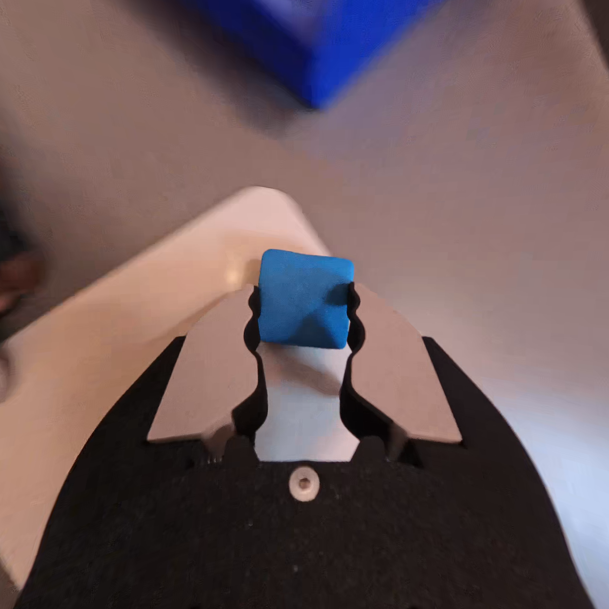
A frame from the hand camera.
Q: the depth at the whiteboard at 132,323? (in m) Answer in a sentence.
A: Measured from the camera, the whiteboard at 132,323 is 0.15 meters away.
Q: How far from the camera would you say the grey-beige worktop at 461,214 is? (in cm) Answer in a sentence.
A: The grey-beige worktop at 461,214 appears at a camera distance of 17 centimeters.
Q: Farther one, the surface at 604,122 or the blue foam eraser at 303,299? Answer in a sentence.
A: Between the surface at 604,122 and the blue foam eraser at 303,299, the object deeper in the scene is the surface at 604,122.
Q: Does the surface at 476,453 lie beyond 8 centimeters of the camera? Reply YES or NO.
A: NO.
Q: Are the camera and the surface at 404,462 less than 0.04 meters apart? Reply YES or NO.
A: NO.
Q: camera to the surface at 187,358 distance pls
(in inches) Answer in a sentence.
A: Measured from the camera, the surface at 187,358 is 3 inches away.
